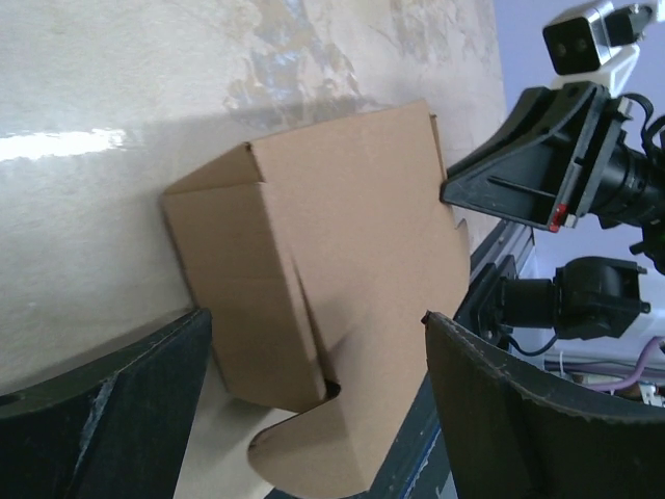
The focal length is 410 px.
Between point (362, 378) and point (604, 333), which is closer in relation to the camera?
point (362, 378)

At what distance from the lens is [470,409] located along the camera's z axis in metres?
0.099

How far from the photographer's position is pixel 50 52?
130mm

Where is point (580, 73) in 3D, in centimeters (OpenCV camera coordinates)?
(17.8, -13.2, 29.5)

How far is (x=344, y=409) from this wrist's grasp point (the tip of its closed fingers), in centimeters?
3.8

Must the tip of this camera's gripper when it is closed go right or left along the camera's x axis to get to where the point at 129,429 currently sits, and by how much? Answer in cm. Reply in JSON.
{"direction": "left", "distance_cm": 3.8}

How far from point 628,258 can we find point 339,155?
72.2 cm

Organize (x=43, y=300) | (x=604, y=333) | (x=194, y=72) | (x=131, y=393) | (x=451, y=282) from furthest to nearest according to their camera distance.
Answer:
(x=604, y=333) > (x=451, y=282) > (x=194, y=72) > (x=43, y=300) > (x=131, y=393)

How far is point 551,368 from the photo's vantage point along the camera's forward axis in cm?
77.7

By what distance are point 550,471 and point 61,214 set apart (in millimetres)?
149

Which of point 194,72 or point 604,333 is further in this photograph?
point 604,333

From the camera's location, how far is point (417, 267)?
0.741 ft

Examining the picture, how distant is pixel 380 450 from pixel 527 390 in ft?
0.378

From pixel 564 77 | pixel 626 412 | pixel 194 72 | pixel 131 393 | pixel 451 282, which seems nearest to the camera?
pixel 626 412

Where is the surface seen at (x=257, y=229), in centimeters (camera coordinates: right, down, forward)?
(-2.7, -0.8, 13.3)

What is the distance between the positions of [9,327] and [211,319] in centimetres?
5.9

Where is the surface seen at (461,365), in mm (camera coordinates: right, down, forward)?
(32, 29, 105)

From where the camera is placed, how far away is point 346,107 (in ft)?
0.894

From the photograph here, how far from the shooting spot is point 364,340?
17.2 cm

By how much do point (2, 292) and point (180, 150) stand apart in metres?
0.081

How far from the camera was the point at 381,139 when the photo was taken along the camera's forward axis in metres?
0.196

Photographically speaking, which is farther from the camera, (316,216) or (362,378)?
(362,378)

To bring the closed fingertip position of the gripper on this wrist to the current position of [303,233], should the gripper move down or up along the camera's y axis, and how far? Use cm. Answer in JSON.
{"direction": "up", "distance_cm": 3.1}

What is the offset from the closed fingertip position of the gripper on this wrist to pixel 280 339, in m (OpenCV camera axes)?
(-0.014, 0.007, 0.001)

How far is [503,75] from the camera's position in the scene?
26.71 inches

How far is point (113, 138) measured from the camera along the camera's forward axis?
0.146m

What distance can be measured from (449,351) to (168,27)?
0.545 ft
